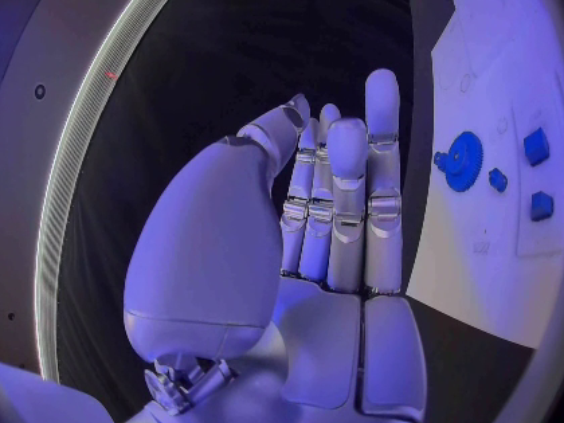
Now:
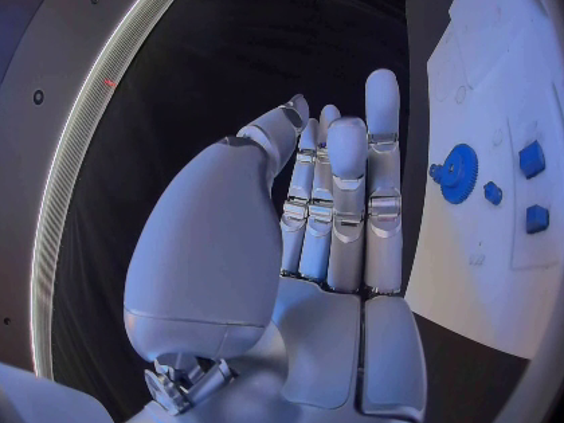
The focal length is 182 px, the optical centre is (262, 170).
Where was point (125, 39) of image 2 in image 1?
[126, 31]
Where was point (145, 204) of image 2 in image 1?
[148, 195]
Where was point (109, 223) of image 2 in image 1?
[112, 215]
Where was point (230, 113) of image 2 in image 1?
[232, 102]
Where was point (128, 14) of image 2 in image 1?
[128, 6]
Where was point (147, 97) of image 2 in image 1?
[148, 88]
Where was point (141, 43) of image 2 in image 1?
[142, 35]
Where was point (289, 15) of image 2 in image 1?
[291, 4]
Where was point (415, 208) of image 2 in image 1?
[419, 198]
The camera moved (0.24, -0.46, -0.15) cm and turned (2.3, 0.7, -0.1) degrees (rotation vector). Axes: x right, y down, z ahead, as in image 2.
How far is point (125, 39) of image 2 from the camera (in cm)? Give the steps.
Match in image 1: (126, 31)
Lens distortion: too large to triangulate
Depth: about 108.0 cm
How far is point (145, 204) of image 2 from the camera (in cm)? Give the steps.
Match in image 1: (148, 195)
Lens distortion: too large to triangulate
Depth: about 72.6 cm
